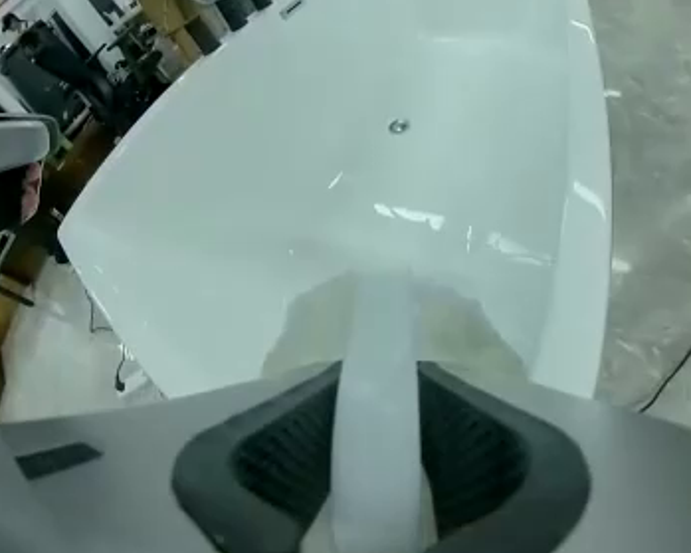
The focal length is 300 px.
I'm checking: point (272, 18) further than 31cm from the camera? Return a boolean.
True
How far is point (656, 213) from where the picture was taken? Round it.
51cm
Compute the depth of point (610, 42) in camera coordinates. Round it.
71cm
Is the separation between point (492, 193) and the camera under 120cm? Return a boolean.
True
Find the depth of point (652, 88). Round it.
58cm
